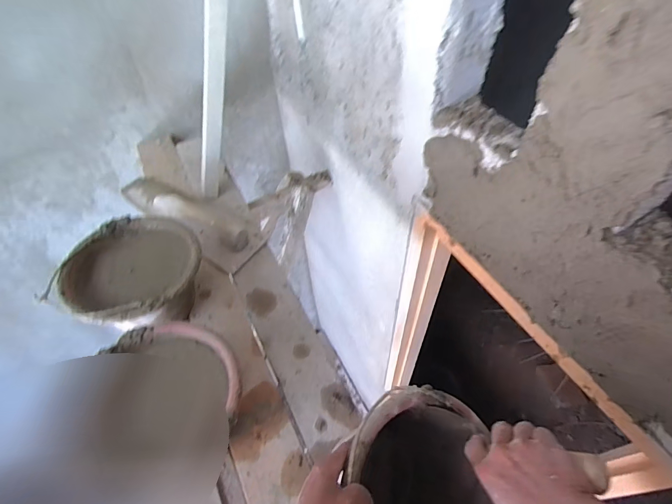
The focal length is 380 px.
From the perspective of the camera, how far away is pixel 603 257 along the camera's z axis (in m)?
0.463

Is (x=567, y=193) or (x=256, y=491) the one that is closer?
(x=567, y=193)

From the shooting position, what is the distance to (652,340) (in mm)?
450

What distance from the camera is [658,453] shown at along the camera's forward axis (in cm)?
51.5

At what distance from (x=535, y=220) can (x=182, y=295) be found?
64.7 cm

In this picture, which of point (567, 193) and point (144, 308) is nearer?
point (567, 193)

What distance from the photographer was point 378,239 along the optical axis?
1116 millimetres

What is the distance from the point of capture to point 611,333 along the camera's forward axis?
0.497 metres

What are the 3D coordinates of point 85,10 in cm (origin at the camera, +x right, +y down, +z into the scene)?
(-68.1, -65.6, 102.9)

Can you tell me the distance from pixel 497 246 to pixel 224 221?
65.5 cm

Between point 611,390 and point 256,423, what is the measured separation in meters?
0.586

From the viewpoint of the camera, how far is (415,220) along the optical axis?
85.7cm

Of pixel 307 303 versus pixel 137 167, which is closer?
pixel 137 167

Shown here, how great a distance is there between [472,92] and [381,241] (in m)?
0.530

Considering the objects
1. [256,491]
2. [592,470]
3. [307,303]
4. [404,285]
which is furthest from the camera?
[307,303]

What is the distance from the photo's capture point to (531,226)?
21.44 inches

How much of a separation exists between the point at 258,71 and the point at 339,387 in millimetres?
1102

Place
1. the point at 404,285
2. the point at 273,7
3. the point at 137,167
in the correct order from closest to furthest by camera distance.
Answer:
the point at 404,285 → the point at 273,7 → the point at 137,167

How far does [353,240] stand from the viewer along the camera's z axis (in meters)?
1.367

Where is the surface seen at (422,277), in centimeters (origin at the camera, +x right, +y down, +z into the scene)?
(23.1, 6.8, 100.7)

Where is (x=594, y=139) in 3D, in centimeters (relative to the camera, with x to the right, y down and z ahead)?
(28.4, -12.3, 41.5)

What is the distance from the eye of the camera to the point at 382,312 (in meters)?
1.361

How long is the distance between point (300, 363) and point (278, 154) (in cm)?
108.5
